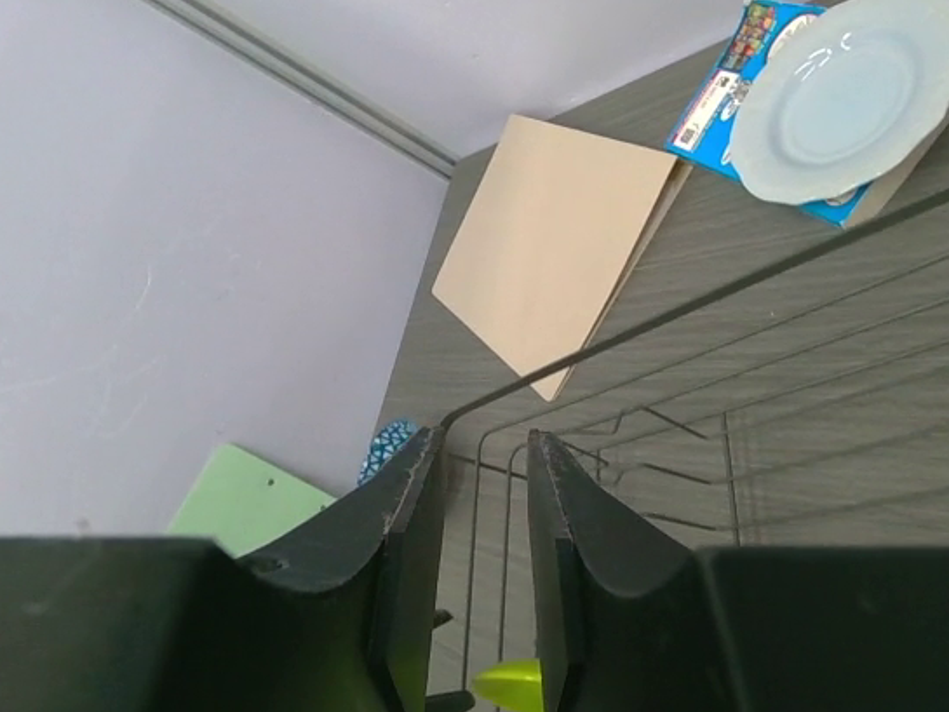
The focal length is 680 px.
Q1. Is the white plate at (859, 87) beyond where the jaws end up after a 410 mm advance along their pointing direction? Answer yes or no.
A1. no

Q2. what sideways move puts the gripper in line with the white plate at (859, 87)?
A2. right: 232 mm

